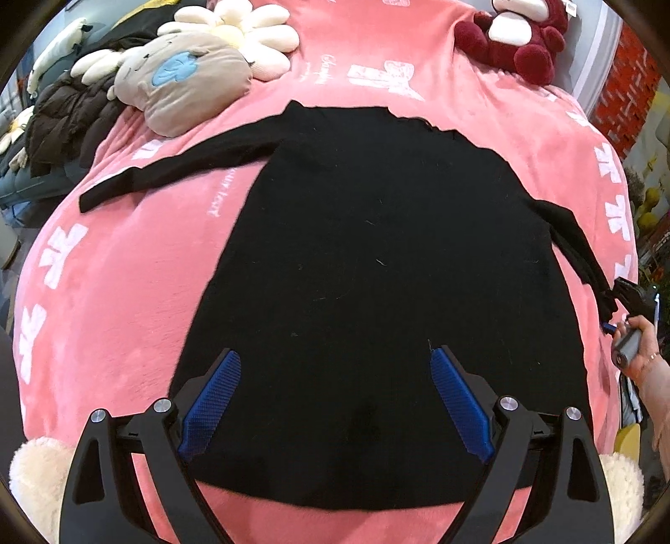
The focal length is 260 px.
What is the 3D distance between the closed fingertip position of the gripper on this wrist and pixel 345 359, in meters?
0.039

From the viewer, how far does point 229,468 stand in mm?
125

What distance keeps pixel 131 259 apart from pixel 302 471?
25.6 cm

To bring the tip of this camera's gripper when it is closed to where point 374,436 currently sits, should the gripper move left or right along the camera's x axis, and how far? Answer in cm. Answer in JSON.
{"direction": "right", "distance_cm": 2.4}

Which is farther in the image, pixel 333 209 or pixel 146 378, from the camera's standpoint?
pixel 333 209

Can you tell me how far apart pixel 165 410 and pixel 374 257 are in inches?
7.06

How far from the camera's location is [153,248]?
216 mm

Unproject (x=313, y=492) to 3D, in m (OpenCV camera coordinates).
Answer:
(-0.015, 0.136, 0.124)

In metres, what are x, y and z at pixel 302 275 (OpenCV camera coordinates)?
(-0.026, -0.004, 0.192)

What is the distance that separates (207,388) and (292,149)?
26.7 cm

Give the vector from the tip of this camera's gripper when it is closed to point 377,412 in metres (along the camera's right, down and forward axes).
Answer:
(0.027, 0.051, 0.020)

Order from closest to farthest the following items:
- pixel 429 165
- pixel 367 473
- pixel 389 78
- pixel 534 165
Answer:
pixel 367 473
pixel 429 165
pixel 534 165
pixel 389 78

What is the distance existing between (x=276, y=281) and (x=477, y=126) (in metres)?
0.686

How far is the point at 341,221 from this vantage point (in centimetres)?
22.3

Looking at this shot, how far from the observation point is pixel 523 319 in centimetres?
19.9

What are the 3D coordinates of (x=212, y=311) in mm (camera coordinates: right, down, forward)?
(-88, 22, 168)

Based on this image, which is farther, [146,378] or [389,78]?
[389,78]

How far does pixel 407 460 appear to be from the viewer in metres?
0.137

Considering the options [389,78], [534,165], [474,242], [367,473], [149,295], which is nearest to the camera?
[367,473]

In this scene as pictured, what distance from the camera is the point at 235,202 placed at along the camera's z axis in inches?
9.44

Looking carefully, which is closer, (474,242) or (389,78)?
(474,242)

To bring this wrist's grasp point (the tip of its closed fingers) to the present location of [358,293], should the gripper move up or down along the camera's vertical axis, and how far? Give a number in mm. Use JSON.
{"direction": "up", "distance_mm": 25}

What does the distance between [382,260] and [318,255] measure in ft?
0.169

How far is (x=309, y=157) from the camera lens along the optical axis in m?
0.267

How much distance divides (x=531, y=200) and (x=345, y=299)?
0.369 m

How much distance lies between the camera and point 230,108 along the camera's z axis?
413 mm

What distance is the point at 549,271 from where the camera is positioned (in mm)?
237
